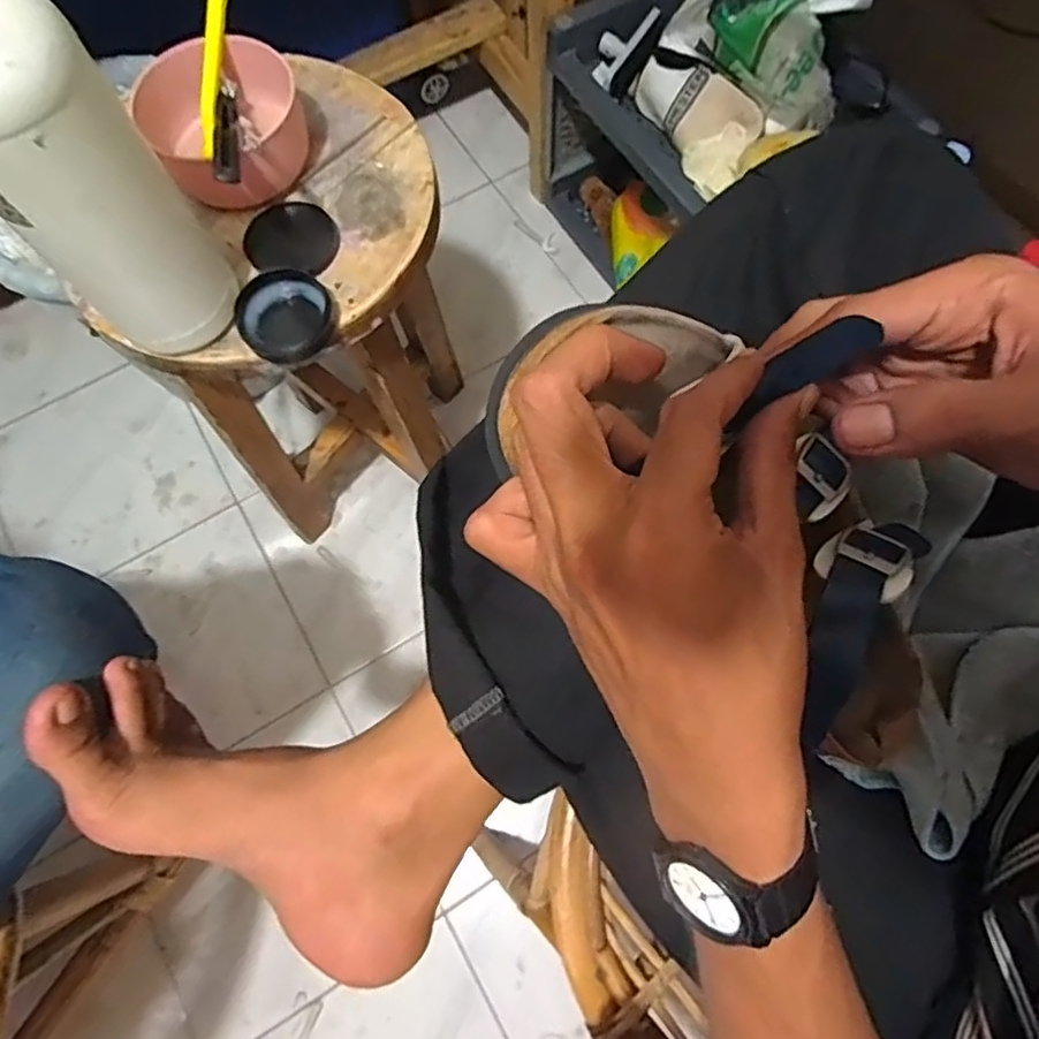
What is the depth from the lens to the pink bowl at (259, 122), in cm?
47.9
